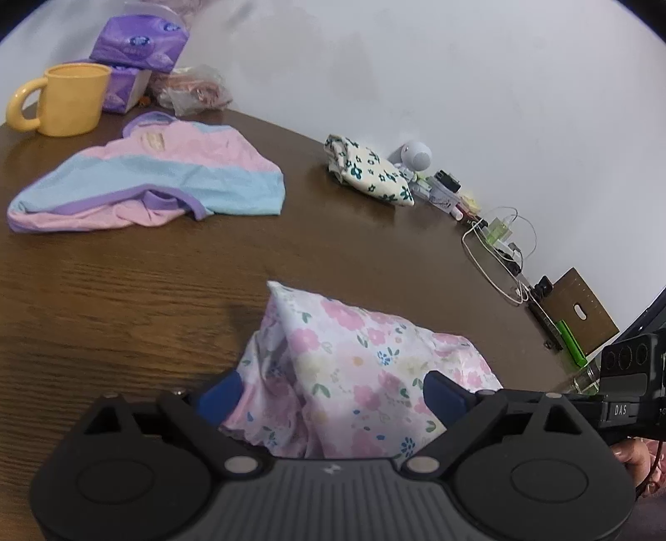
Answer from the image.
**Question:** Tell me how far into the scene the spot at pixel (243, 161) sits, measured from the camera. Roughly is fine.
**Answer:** about 341 millimeters

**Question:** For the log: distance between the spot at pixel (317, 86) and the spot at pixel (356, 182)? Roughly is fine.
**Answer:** about 302 millimeters

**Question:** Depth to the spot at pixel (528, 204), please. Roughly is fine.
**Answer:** about 1008 millimeters

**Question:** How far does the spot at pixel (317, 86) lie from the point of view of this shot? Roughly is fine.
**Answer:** about 565 millimeters

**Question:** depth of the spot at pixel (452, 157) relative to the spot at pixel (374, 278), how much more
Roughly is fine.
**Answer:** about 456 millimeters

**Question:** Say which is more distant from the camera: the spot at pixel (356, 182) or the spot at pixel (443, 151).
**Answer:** the spot at pixel (443, 151)

